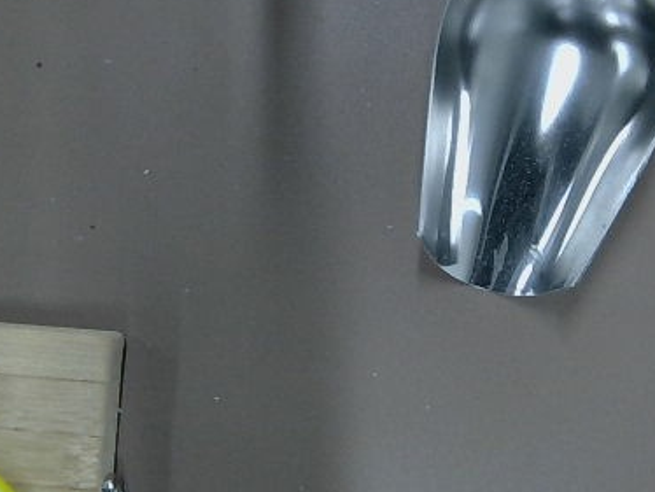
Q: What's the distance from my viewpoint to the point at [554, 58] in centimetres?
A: approx. 31.6 cm
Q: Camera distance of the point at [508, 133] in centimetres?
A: approx. 32.3 cm
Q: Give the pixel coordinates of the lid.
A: not in frame
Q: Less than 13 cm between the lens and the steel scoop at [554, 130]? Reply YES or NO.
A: NO
